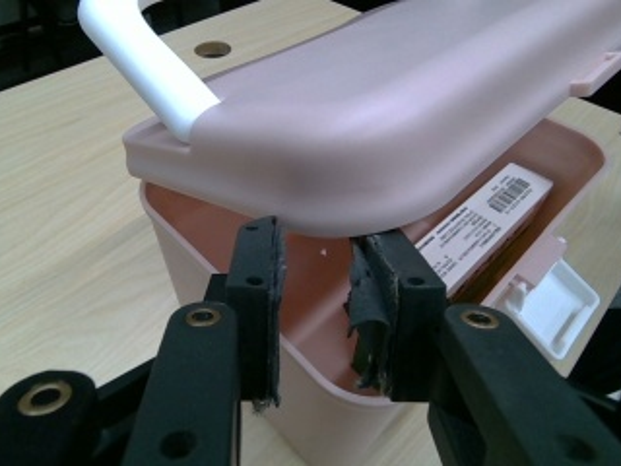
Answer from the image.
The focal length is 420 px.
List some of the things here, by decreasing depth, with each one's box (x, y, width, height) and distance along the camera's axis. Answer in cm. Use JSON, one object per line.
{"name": "white labeled box", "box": [415, 163, 138, 132], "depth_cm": 22.5}
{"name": "pink plastic box", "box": [142, 120, 463, 344], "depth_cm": 16.2}

